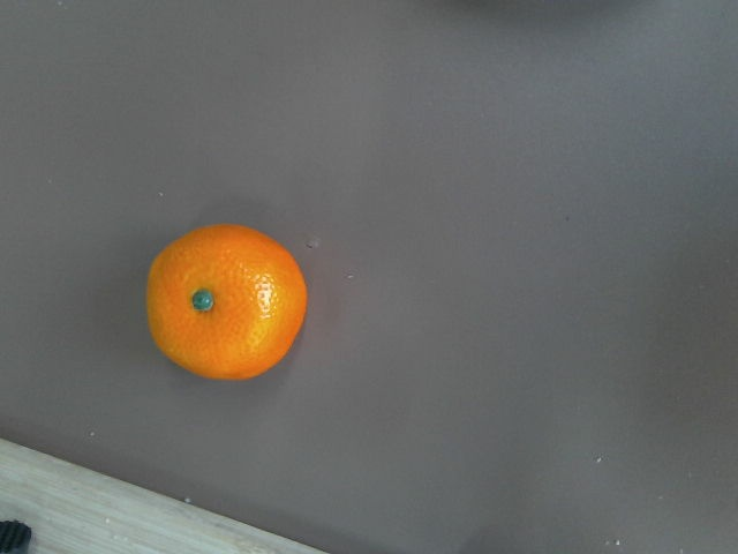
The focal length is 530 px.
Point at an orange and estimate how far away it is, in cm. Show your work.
Pixel: (226, 293)
Edge pixels: (147, 301), (306, 301)
Size in the image = 306 - 147 = 159 px
True size ~ 7.0 cm
Depth = focal length * true size / size in the image = 530 * 7.0 / 159 = 23.3 cm
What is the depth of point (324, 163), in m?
0.276
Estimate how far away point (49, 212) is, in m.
0.305
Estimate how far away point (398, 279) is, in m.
0.270
